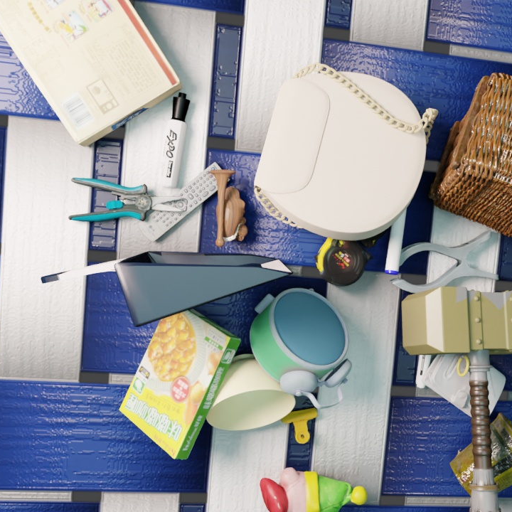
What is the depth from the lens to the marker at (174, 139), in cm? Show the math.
Edge pixels: (183, 92), (166, 188)
Physical size across the view ≈ 12.9 cm
Size in the image = √((183 − 166)² + (188 − 92)²) = 97 px
Focal length ≈ 650 px
Distance from the camera = focal length × physical size ÷ size in the image = 650 × 12.9 ÷ 97 = 86.4 cm
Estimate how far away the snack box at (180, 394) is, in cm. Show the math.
Edge pixels: (207, 318), (151, 440)
Physical size across the view ≈ 17.5 cm
Size in the image = √((207 − 151)² + (440 − 318)²) = 134 px
Distance from the camera = focal length × physical size ÷ size in the image = 650 × 17.5 ÷ 134 = 84.9 cm
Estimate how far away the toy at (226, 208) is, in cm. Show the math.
Edge pixels: (217, 169), (222, 246)
Physical size across the view ≈ 10.4 cm
Size in the image = √((222 − 217)² + (246 − 169)²) = 77 px
Distance from the camera = focal length × physical size ÷ size in the image = 650 × 10.4 ÷ 77 = 87.8 cm
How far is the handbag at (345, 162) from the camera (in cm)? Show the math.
Edge pixels: (367, 74), (323, 236)
Physical size across the view ≈ 21.9 cm
Size in the image = √((367 − 323)² + (236 − 74)²) = 168 px
Distance from the camera = focal length × physical size ÷ size in the image = 650 × 21.9 ÷ 168 = 84.7 cm
